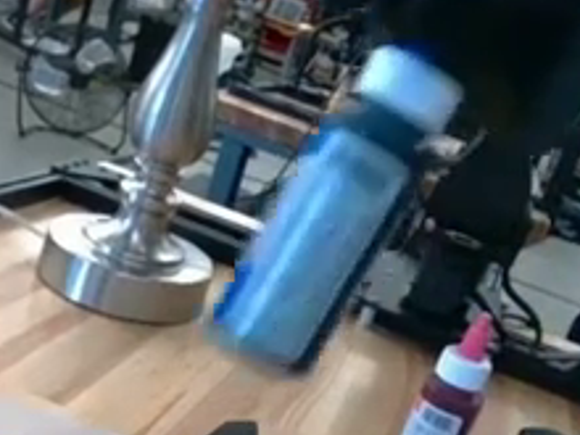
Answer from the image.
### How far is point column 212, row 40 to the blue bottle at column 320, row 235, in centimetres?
38.7 cm

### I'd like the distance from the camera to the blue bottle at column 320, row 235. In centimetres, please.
23.8 cm

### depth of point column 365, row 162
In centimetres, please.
23.6 cm

